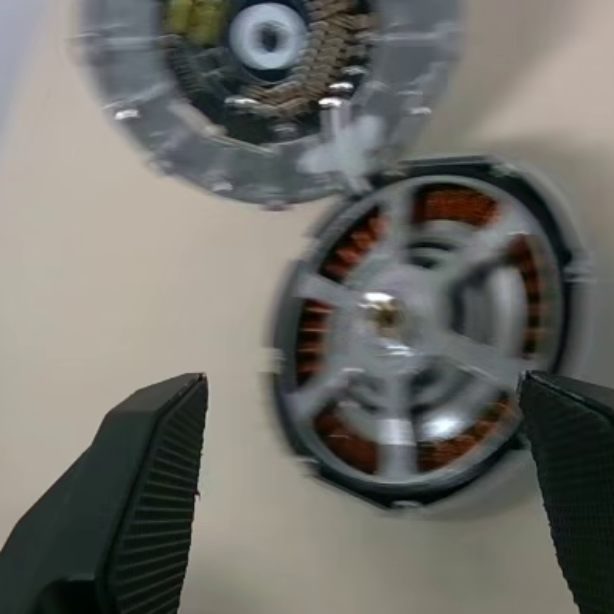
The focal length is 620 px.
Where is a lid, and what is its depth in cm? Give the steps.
Position in the image: (272, 76)
Edges: (94, 77), (448, 77)
Apparent span = 448 - 94 = 354 px
True span: about 9.2 cm
Depth = focal length * true span / apparent span = 620 * 9.2 / 354 = 16.1 cm
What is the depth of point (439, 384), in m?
0.146
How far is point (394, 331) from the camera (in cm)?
16.0
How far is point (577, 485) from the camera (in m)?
0.083
